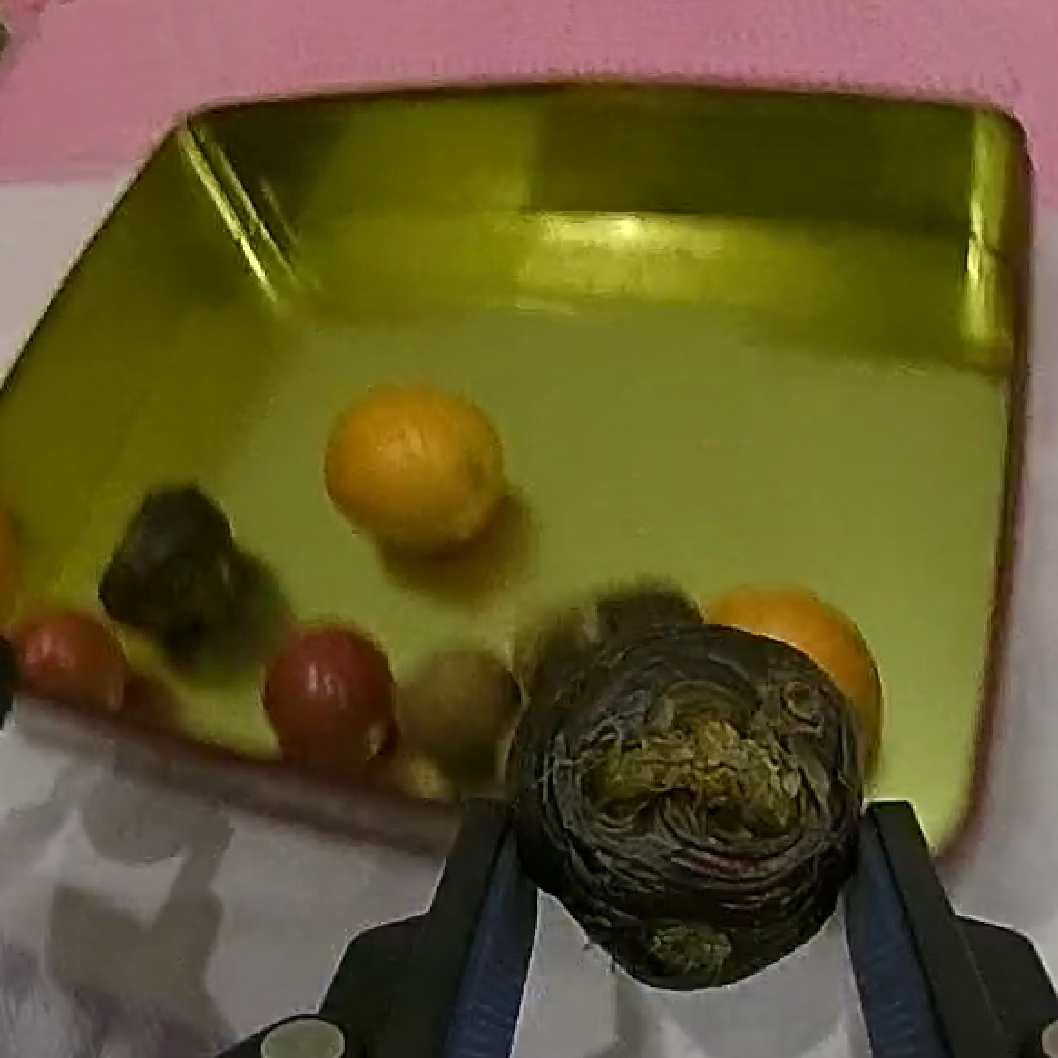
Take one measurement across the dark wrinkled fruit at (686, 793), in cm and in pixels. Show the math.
Actual size ~ 3.8 cm
Edge pixels: (621, 966), (747, 632)
Size in pixels = sqrt((747 - 621)**2 + (966 - 632)**2) = 357 px
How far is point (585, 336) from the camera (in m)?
0.282
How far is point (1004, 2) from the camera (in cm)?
32.8
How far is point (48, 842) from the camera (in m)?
0.232
